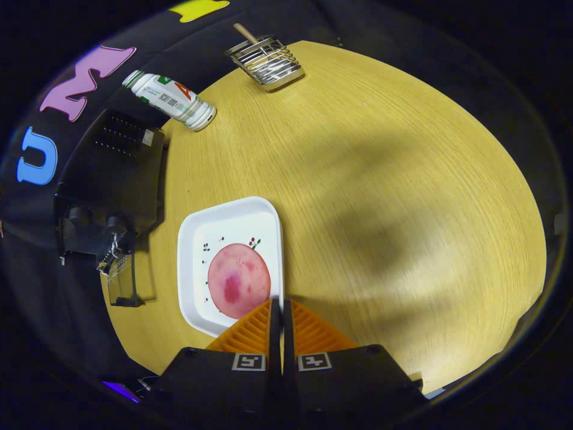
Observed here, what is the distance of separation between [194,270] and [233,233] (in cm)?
8.0

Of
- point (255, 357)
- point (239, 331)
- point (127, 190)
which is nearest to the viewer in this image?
point (255, 357)

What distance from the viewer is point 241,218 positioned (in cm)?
20.1

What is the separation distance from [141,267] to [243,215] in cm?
29.0

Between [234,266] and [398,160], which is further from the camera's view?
[234,266]

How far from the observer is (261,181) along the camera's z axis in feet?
0.69

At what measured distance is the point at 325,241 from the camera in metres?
0.17

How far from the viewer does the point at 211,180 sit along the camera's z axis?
9.83 inches

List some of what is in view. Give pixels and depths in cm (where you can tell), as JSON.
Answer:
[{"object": "oven", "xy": [111, 179]}, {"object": "white plate", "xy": [193, 239], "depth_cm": 22.5}]

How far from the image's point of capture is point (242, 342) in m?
0.08

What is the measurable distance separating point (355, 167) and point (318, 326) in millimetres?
151

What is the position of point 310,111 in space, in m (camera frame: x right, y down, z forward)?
(0.029, -0.144, 0.204)

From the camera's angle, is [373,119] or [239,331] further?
[373,119]

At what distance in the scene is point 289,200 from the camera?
0.622 ft

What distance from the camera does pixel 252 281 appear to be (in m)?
0.17

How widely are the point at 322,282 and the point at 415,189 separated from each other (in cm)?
12.2

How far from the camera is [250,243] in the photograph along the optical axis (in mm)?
188

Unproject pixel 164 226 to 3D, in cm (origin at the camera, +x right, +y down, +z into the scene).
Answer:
(-20.5, 2.0, 28.2)
